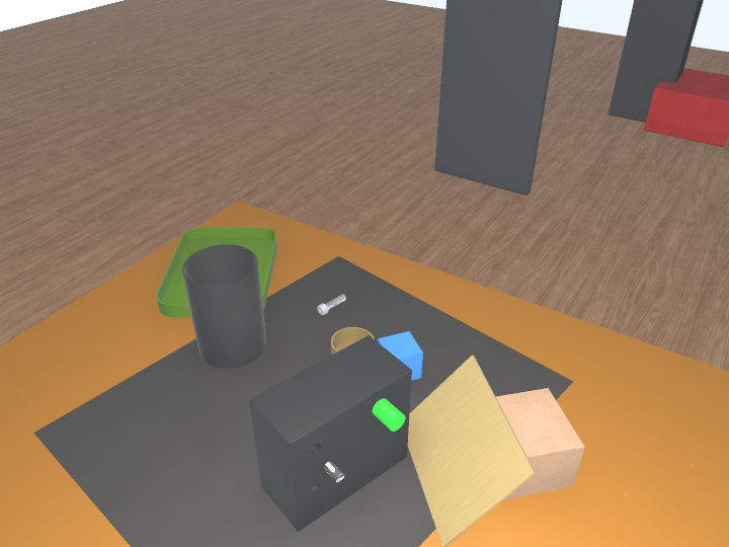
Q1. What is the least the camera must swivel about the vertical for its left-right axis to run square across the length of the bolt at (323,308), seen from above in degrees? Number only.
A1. 46

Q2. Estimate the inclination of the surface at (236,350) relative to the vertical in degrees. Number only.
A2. 1

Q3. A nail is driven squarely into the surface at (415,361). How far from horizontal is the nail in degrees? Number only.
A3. 0

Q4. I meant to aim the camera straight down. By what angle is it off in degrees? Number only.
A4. 55

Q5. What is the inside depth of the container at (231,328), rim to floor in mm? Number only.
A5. 126

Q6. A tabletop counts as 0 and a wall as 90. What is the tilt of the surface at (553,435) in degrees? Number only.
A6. 0

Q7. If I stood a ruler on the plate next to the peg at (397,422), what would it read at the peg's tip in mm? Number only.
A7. 26

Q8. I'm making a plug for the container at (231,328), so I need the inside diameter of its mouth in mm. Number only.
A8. 87

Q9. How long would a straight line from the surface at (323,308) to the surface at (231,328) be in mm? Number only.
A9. 156

